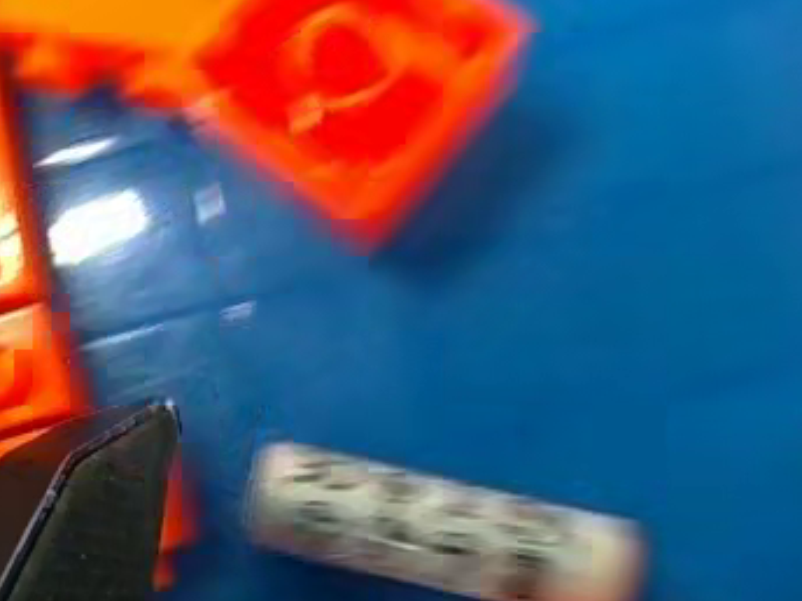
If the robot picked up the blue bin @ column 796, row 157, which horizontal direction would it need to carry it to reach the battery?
left
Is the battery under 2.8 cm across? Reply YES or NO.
YES
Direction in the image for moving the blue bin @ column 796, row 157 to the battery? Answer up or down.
down
